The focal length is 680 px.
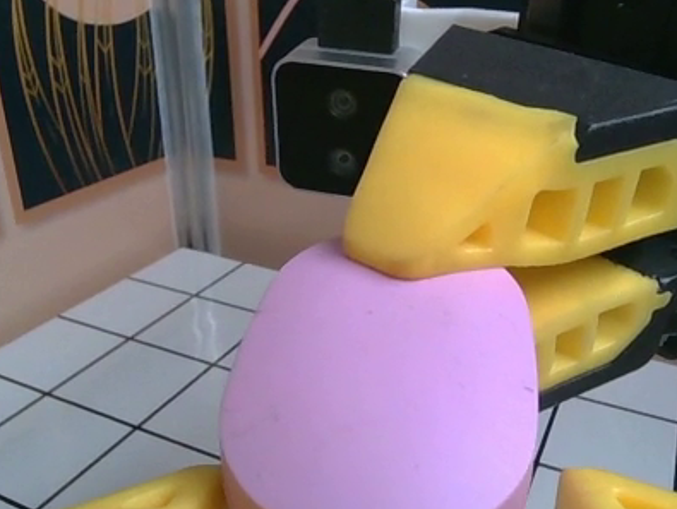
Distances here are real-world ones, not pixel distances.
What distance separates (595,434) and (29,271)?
55.8cm

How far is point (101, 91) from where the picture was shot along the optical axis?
0.743m

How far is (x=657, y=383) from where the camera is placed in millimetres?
596

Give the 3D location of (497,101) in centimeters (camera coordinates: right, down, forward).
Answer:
(2.5, -2.4, 10.4)

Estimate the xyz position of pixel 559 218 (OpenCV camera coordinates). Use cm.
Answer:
(3.7, -0.6, 11.0)

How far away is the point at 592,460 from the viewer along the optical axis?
19.97 inches

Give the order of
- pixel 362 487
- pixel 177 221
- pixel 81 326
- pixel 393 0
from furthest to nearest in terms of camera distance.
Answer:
pixel 177 221, pixel 81 326, pixel 393 0, pixel 362 487

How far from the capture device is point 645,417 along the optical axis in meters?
0.553

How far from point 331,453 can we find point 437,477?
1.2 centimetres

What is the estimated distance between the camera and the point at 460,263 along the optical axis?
0.102 m

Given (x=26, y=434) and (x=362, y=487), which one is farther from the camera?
(x=26, y=434)

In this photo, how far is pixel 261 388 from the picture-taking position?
0.274 ft

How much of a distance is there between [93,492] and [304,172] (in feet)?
1.256

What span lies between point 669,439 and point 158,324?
19.20 inches

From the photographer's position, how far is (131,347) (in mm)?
665

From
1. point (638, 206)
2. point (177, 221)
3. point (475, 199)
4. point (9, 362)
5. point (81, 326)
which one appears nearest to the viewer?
point (475, 199)

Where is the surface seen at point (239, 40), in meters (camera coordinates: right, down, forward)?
(-0.114, -0.247, 0.791)

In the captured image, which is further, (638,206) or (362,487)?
(638,206)

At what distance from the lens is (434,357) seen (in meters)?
0.084

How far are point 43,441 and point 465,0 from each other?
545 millimetres

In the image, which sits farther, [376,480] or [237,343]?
[237,343]

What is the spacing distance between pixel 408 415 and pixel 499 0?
0.645m

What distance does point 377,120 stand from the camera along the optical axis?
0.187 m
